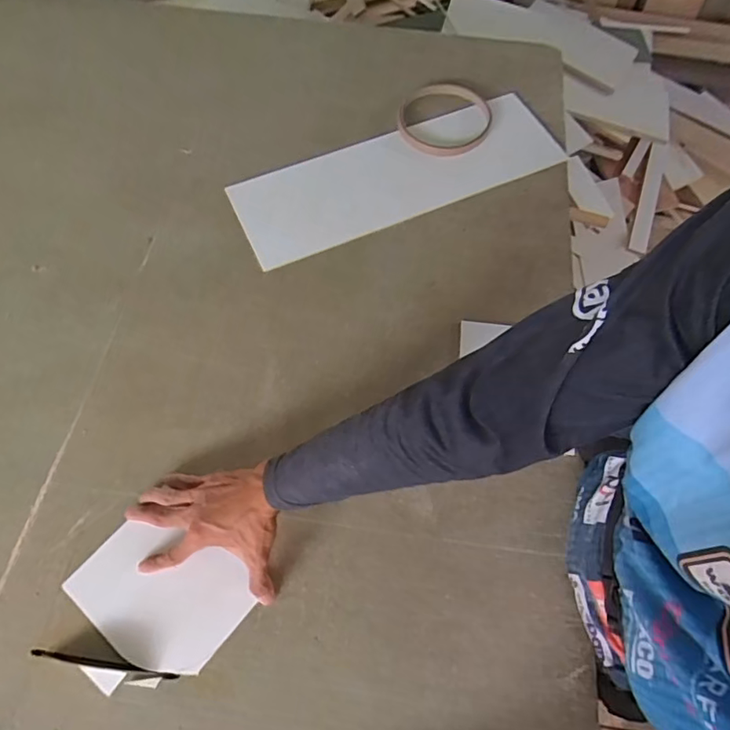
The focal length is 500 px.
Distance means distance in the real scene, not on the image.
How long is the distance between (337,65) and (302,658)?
0.920m

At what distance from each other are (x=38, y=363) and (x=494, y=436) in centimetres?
60.8

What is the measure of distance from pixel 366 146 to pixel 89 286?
481 millimetres

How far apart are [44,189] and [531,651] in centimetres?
95.6

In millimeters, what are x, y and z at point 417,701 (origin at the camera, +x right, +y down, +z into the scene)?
(55, 351, 523)

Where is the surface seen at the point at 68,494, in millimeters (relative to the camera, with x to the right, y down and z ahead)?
(-358, 156, 606)

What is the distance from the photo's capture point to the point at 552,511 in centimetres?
60.6

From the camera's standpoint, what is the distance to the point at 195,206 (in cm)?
77.4

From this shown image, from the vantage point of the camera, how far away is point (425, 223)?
2.587ft

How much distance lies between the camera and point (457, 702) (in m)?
0.523

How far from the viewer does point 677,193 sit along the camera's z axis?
1.508 m

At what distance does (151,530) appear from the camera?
1.892 ft

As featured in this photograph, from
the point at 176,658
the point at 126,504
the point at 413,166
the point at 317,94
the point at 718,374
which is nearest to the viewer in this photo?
the point at 718,374

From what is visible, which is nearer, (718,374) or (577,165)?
(718,374)

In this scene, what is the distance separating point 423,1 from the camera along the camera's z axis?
65.72 inches

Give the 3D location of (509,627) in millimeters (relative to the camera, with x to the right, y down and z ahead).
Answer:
(160, 290, 555)

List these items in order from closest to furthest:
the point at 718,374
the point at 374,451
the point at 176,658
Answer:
1. the point at 718,374
2. the point at 374,451
3. the point at 176,658

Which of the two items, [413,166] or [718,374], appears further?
[413,166]

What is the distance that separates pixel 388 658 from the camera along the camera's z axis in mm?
538

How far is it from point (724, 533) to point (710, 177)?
1.671m

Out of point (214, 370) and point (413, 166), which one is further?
point (413, 166)

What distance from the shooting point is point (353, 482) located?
46.7 cm

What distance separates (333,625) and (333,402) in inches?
10.33
